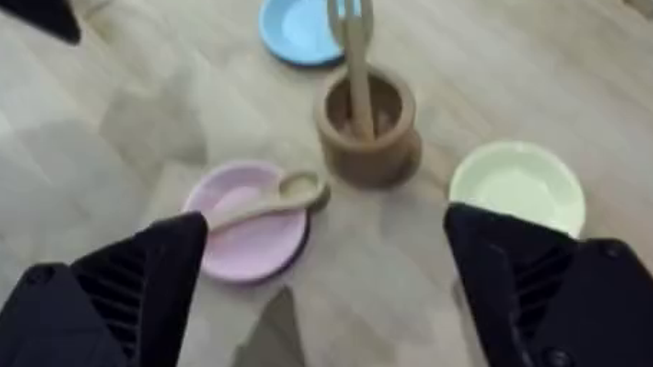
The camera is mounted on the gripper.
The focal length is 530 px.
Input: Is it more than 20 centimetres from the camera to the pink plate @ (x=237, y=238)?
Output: Yes
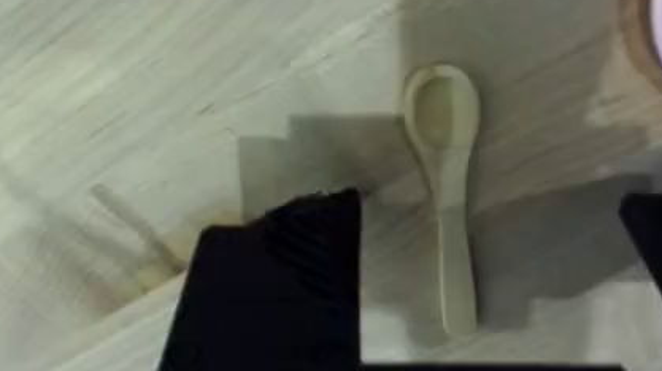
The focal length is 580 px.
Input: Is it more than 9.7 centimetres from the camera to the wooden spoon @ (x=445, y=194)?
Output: Yes
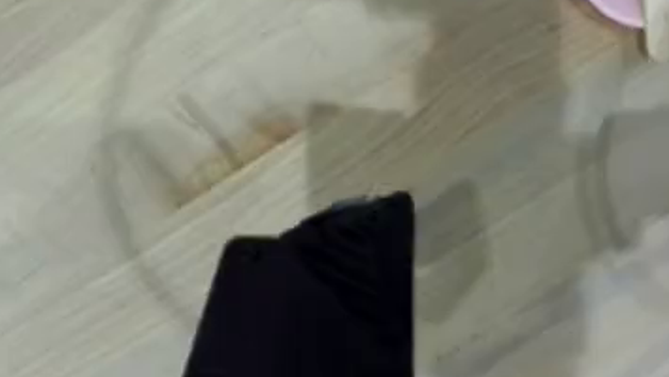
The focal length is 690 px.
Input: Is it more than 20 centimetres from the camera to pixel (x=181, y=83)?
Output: Yes
